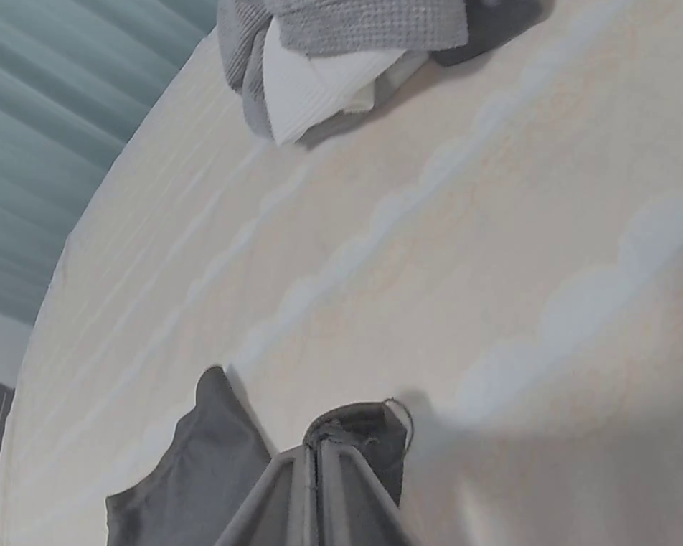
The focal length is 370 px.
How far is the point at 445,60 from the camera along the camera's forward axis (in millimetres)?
158

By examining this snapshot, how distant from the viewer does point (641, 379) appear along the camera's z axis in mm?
75

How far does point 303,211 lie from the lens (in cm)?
19.3

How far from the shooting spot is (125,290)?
35.8 centimetres

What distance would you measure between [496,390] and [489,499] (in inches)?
1.14

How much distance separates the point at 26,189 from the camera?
1352mm

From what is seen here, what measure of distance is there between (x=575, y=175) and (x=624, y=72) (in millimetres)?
45

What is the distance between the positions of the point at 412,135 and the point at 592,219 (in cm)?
8.9

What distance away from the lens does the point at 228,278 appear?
0.217 m

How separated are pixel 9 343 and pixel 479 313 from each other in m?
2.796

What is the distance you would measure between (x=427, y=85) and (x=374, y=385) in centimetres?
13.9

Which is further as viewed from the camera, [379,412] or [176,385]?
[176,385]

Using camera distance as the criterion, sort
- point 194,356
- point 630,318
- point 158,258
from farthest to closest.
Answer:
1. point 158,258
2. point 194,356
3. point 630,318

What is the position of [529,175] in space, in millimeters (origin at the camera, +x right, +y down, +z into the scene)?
(63, -32, 115)

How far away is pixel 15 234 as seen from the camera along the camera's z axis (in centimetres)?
149.9

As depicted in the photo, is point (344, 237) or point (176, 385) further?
point (176, 385)

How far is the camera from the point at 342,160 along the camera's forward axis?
0.188 meters

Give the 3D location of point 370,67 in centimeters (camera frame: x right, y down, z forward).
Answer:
(1.4, -8.7, 14.5)

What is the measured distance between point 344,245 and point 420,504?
104 mm

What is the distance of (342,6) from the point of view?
0.413 feet

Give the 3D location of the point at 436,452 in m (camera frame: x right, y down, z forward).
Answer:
(0.028, 0.052, 0.101)

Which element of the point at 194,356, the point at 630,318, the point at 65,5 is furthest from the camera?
the point at 65,5

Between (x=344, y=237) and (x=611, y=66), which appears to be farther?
(x=344, y=237)
